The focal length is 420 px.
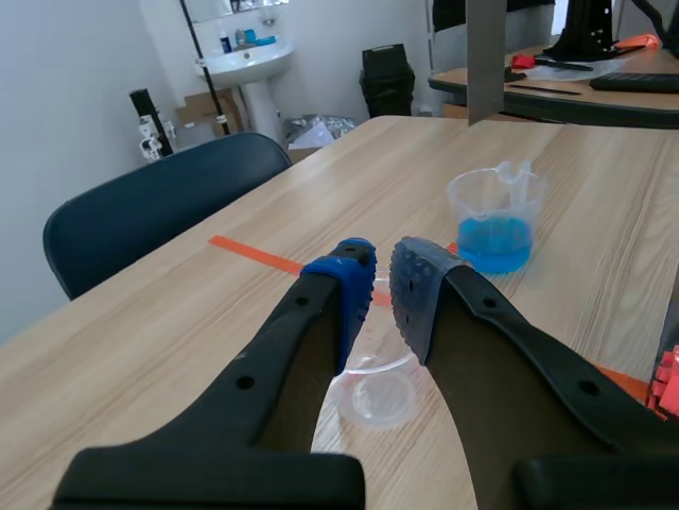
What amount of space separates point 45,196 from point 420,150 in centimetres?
165.3

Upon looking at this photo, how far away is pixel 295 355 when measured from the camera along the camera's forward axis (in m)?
0.092

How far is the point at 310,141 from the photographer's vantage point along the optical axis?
96.11 inches

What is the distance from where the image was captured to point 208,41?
229.5 cm

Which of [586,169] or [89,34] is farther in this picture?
[89,34]

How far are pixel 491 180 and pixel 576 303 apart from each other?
5.94 inches

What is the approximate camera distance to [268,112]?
250.4cm

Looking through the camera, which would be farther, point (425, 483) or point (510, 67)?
point (510, 67)

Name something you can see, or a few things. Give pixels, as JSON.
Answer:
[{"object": "blue beaker", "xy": [495, 218]}, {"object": "plate", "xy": [485, 58]}, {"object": "empty beaker", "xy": [373, 388]}]

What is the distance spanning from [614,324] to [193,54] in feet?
8.463

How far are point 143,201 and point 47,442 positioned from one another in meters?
0.417

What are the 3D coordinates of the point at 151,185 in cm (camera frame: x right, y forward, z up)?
(-32.0, 69.3, 12.9)

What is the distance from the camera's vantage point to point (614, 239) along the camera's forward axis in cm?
45.4

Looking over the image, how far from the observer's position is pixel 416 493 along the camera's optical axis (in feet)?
0.898

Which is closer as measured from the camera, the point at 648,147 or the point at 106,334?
the point at 106,334

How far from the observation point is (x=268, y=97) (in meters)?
2.478

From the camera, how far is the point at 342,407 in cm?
33.6

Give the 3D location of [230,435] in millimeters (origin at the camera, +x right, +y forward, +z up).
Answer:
(-19, 71, -30)
